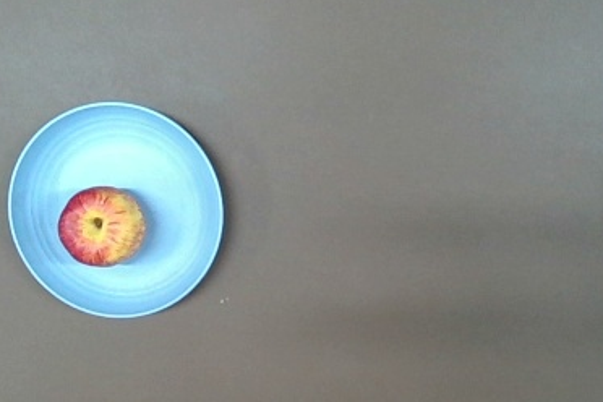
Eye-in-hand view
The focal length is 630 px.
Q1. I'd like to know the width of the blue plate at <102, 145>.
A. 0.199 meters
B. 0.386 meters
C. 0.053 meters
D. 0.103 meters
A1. A. 0.199 meters

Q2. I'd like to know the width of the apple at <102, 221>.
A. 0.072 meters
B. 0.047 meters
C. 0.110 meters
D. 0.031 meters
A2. A. 0.072 meters

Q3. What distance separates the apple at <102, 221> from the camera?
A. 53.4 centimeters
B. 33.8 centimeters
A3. A. 53.4 centimeters

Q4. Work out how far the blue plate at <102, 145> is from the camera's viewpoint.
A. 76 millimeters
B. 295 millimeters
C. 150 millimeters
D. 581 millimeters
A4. D. 581 millimeters

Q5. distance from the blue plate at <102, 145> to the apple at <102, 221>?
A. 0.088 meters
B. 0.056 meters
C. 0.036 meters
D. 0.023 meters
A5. A. 0.088 meters

